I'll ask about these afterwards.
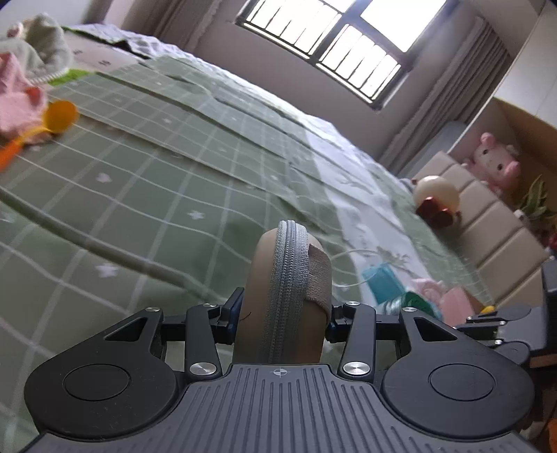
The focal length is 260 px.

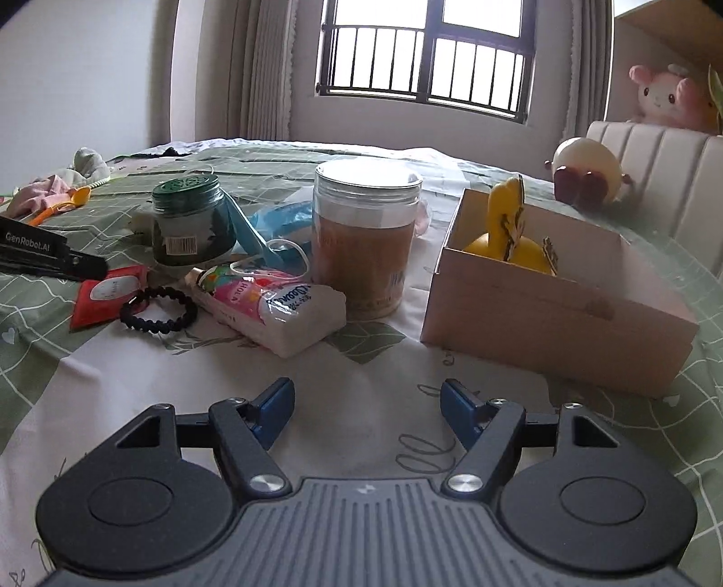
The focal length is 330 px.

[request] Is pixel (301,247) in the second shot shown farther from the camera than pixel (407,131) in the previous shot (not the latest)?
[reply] No.
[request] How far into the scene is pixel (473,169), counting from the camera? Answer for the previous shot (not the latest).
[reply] 123.5 centimetres.
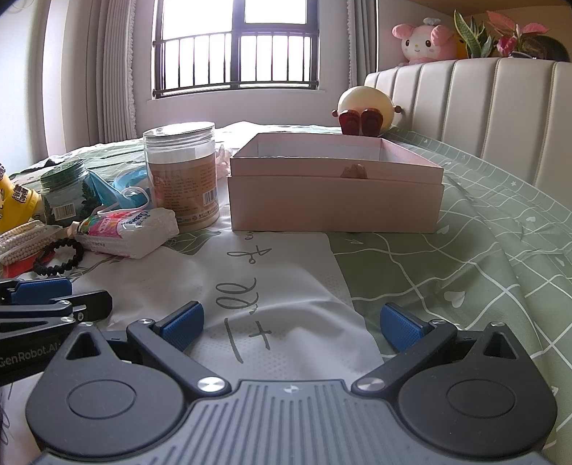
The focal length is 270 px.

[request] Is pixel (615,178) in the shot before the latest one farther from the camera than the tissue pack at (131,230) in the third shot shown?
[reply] Yes.
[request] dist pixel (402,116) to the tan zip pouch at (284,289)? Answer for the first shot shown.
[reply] 235.3 centimetres.
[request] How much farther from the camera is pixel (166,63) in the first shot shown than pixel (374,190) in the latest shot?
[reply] 35.8 centimetres.
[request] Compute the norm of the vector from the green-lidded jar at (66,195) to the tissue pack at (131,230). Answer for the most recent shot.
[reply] 14.8 centimetres.
